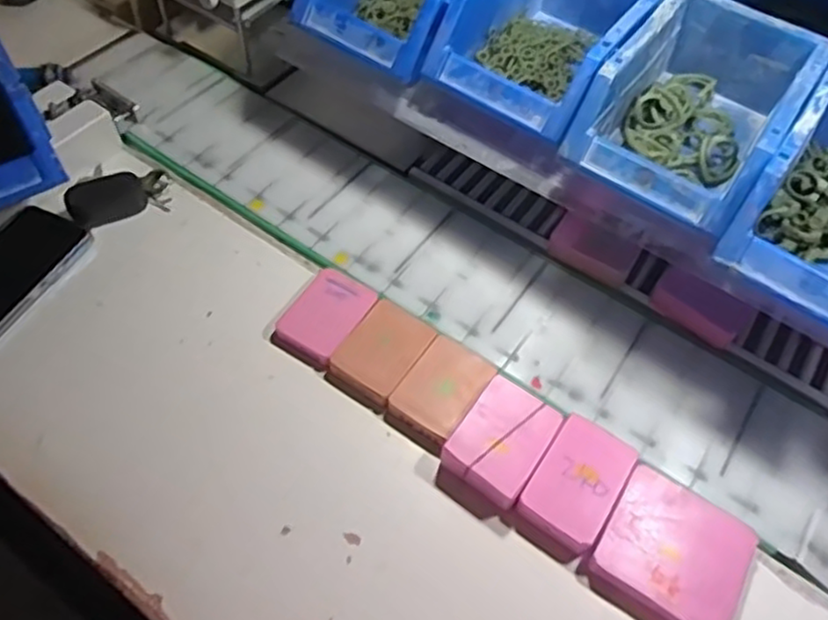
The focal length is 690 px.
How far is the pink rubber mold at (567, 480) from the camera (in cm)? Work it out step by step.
Edges: (607, 431), (541, 548)
Actual span ≈ 9.1 cm
Apparent span = √((607 - 541)² + (548 - 431)²) = 134 px
Depth = focal length × actual span / apparent span = 690 × 9.1 / 134 = 46.9 cm
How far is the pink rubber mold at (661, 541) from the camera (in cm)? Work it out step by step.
Edges: (606, 524), (743, 596)
Actual span ≈ 10.0 cm
Apparent span = √((743 - 606)² + (596 - 524)²) = 155 px
Depth = focal length × actual span / apparent span = 690 × 10.0 / 155 = 44.5 cm
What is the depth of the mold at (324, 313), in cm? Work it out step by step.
Edges: (352, 278), (294, 356)
Actual span ≈ 7.6 cm
Apparent span = √((352 - 294)² + (356 - 278)²) = 97 px
Depth = focal length × actual span / apparent span = 690 × 7.6 / 97 = 54.1 cm
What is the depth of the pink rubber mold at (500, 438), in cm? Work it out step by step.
Edges: (530, 393), (459, 504)
Actual span ≈ 9.1 cm
Apparent span = √((530 - 459)² + (504 - 393)²) = 132 px
Depth = focal length × actual span / apparent span = 690 × 9.1 / 132 = 47.6 cm
